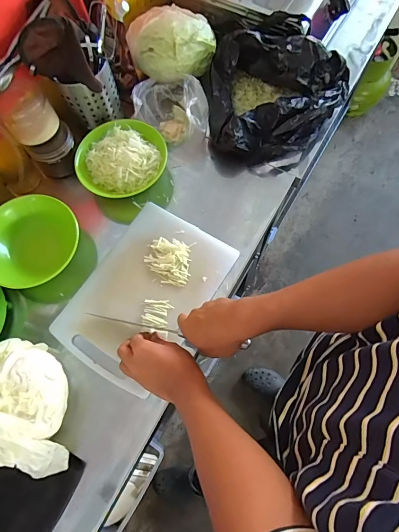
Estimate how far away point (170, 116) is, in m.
0.641
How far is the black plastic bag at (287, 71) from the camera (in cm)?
68.1
